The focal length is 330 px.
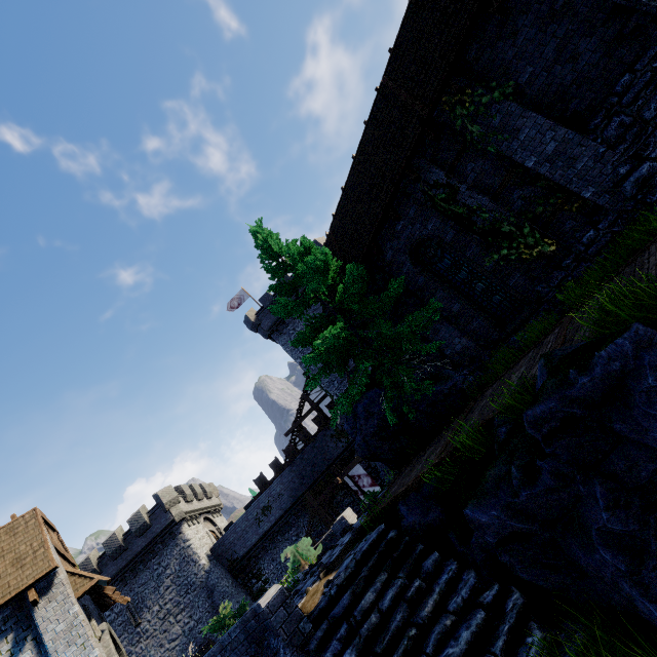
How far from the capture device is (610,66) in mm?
6855

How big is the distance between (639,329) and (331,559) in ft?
27.5

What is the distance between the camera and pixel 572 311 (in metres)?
6.47

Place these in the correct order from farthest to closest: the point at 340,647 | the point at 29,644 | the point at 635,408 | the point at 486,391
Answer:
1. the point at 29,644
2. the point at 486,391
3. the point at 340,647
4. the point at 635,408

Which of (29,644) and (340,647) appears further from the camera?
(29,644)

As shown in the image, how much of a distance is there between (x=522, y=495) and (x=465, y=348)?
7972mm

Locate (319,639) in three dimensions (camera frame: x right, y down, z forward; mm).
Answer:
(-134, 4782, 5059)

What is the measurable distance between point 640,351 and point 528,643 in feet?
11.8

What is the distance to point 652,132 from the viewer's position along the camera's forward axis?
22.0 feet

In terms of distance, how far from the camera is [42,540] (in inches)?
476

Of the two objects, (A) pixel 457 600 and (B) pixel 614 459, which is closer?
(B) pixel 614 459

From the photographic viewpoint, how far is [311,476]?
30.2 m

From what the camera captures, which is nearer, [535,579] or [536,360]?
[535,579]

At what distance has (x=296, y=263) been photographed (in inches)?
422

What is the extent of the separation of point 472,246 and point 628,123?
13.3 ft

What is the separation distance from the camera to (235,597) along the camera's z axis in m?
27.1

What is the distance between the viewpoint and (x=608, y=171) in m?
7.30

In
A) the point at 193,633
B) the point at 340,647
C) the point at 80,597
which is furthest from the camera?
the point at 193,633

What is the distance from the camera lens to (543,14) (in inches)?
284

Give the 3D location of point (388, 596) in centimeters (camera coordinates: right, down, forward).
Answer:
(93, 417, 510)

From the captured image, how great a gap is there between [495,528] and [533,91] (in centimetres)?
934

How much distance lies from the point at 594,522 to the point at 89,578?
15.7 m

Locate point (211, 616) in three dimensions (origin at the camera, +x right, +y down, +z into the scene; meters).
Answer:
(-9.50, 23.49, 26.80)
